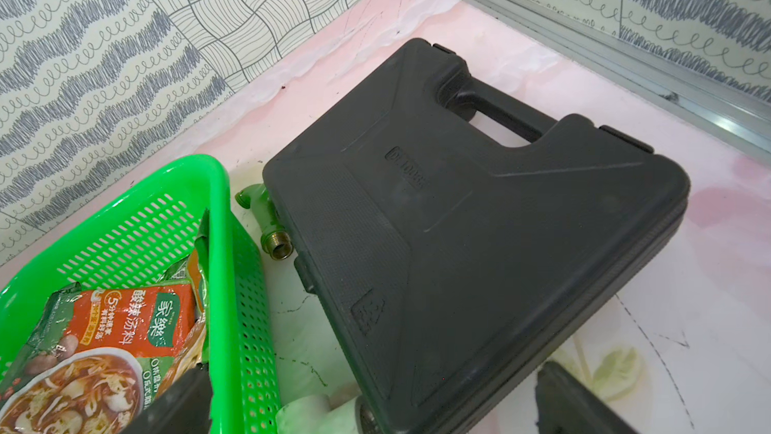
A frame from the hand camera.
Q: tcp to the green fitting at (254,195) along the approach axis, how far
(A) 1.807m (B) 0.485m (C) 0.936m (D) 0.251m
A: D
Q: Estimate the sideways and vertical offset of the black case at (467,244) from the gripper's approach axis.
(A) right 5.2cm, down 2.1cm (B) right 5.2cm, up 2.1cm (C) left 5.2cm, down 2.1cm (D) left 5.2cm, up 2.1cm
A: A
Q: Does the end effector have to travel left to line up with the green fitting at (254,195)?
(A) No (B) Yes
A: B
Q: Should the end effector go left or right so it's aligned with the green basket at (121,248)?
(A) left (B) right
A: A
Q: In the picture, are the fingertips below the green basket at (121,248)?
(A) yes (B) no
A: A
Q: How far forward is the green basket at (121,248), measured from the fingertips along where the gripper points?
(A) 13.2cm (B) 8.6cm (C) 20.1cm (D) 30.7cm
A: C
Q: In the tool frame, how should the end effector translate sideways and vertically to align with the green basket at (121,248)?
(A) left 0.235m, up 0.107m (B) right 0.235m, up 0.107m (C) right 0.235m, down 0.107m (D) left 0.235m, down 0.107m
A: D
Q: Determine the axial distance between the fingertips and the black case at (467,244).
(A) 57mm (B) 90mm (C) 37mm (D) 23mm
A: B
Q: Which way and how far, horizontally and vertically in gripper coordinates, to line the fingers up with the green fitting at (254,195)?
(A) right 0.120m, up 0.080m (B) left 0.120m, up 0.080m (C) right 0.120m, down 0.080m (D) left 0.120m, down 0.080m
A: D
